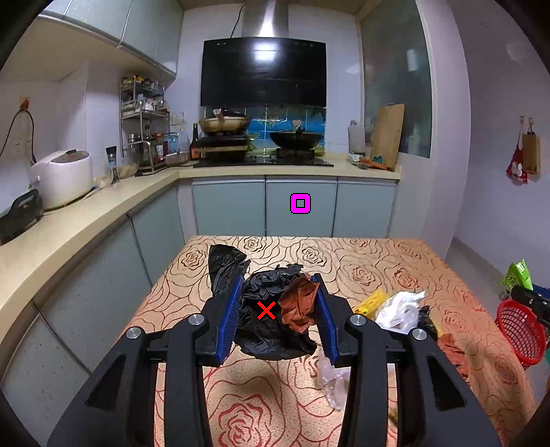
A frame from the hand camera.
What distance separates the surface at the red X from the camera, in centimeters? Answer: 11
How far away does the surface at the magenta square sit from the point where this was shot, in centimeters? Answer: 105
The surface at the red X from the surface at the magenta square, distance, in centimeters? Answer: 96
